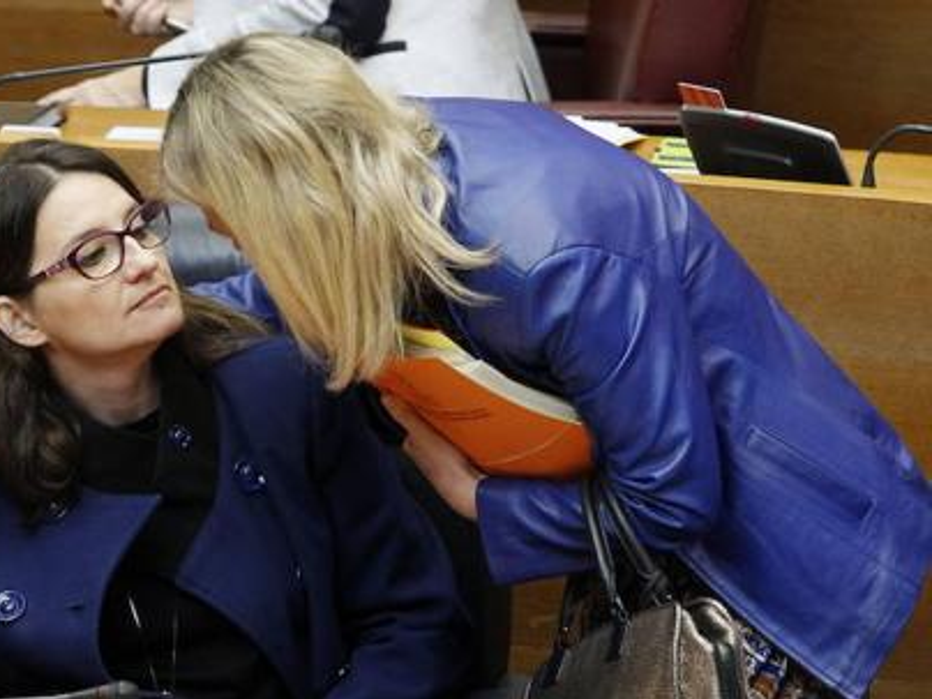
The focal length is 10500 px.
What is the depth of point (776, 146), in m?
9.66
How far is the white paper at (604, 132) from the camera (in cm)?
999.1
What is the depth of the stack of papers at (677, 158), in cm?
987.2
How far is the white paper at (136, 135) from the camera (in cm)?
994.4
